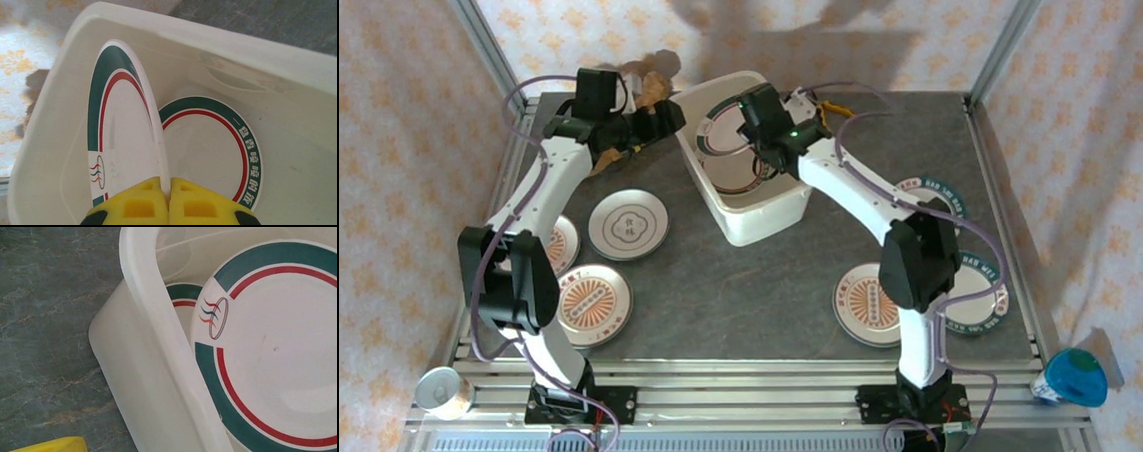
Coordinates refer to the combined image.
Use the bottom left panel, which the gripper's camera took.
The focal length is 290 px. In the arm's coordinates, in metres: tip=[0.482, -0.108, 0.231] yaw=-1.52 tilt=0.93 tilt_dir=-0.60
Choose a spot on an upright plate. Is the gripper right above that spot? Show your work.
Upright plate: pixel (301, 357)
Where the gripper would land: (65, 428)
Gap right in the picture: about 0.127 m
Gap up in the picture: about 0.052 m
Picture right, in the arm's axes = (cos(yaw), sin(yaw)) = (cos(-1.52), sin(-1.52)) = (0.051, -0.999)
Picture up, in the arm's axes = (-sin(yaw), cos(yaw)) = (0.999, 0.051)
Move = gap right * picture right + gap up * picture up = 0.127 * (0.051, -0.999) + 0.052 * (0.999, 0.051) = (0.058, -0.124) m
New position = tip + move = (0.482, -0.108) + (0.058, -0.124) = (0.540, -0.232) m
Distance to move = sqrt(0.058^2 + (-0.124)^2) = 0.137 m
Lined up (within 0.02 m)? 0.137 >= 0.02, so no
